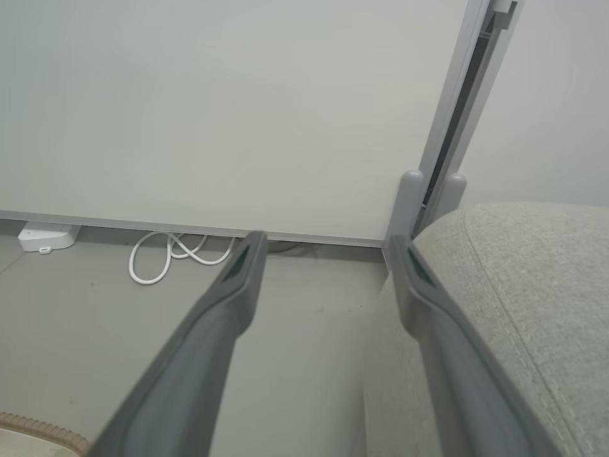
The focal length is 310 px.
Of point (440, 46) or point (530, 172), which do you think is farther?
point (530, 172)

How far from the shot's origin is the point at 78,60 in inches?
17.91

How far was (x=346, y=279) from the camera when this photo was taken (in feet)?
2.11

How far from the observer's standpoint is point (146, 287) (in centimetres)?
59.7

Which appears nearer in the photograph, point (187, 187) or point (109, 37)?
point (109, 37)

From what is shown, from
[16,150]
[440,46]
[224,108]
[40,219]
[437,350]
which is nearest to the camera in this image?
[437,350]

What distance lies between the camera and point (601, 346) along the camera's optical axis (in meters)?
0.13

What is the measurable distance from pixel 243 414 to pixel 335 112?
459 millimetres

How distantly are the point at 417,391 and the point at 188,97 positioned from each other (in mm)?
485

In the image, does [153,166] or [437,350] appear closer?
[437,350]

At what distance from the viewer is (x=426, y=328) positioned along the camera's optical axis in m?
0.07

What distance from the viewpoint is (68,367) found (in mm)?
468

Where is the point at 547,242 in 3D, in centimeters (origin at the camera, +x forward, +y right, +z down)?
(19.8, 16.8, 1.0)

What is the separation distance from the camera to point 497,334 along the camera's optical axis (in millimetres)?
163

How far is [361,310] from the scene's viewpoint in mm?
582

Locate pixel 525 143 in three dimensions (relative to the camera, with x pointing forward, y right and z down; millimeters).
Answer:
(487, 374, -144)

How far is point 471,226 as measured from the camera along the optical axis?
0.795 feet

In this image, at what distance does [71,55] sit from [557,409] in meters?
0.64

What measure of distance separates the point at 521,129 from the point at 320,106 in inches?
13.12

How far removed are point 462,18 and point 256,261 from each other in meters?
0.48

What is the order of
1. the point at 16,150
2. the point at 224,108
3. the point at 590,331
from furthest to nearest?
the point at 16,150 > the point at 224,108 > the point at 590,331

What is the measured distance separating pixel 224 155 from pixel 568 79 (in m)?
0.56

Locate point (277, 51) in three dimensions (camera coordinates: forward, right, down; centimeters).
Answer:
(43.4, -3.8, -24.9)
